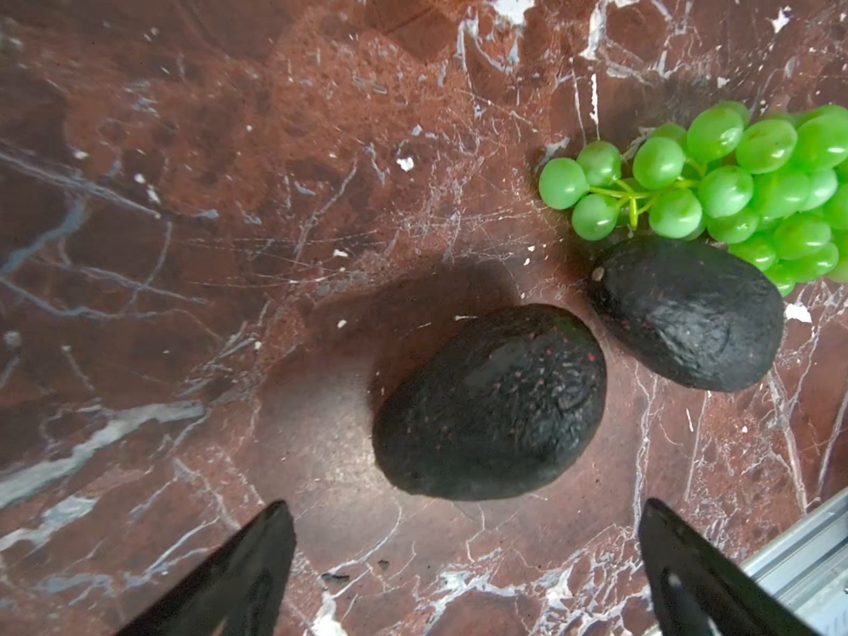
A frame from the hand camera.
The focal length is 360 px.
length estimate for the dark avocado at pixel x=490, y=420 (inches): 3.2
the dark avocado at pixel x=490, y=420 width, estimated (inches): 2.2
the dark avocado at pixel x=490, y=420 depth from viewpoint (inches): 4.4
